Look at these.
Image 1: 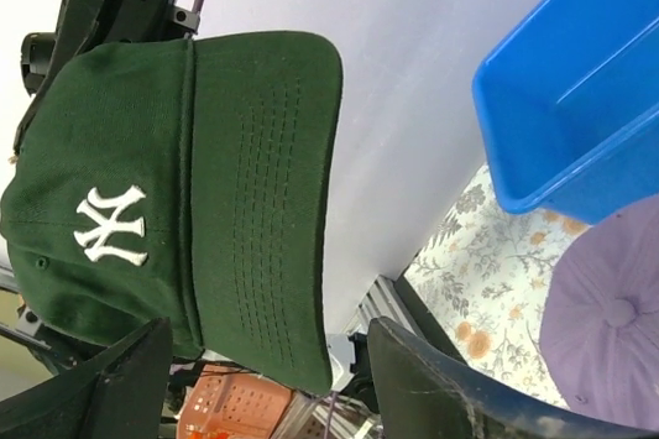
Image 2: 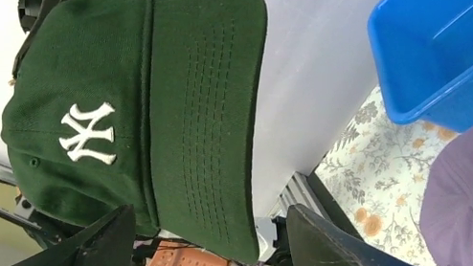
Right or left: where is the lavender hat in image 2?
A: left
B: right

B

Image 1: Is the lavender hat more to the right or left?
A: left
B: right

B

